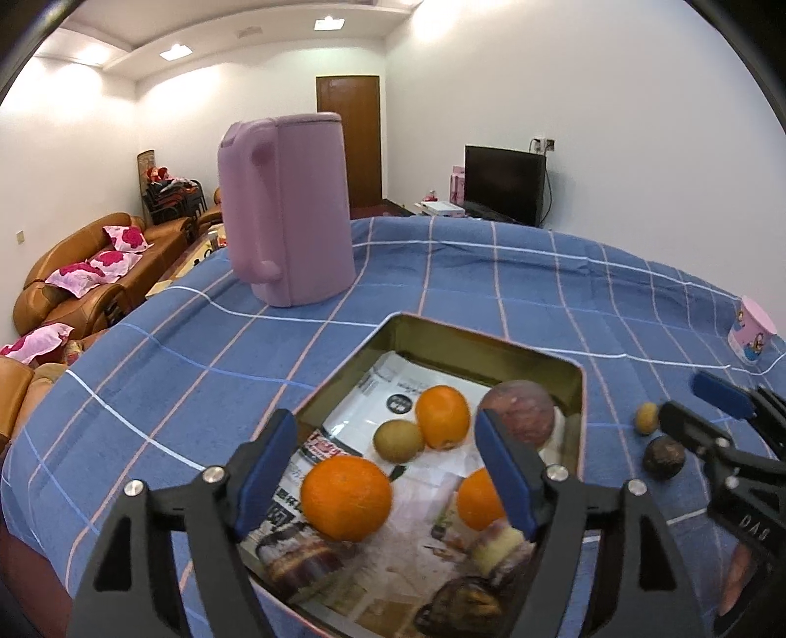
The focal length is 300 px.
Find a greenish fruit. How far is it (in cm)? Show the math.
Position in the image: (399, 441)
Endpoints: (373, 441), (424, 441)
Size in the image = 424 - 373 = 51 px
Real size ≈ 3.0 cm
Depth = focal length · real size / size in the image = 300 · 3.0 / 51 = 17.6 cm
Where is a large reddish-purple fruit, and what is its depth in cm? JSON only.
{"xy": [522, 404], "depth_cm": 15.1}
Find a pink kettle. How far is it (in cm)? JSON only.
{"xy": [282, 169], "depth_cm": 24.9}
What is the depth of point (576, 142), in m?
1.07
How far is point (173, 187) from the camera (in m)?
2.63
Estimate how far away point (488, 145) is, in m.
1.78
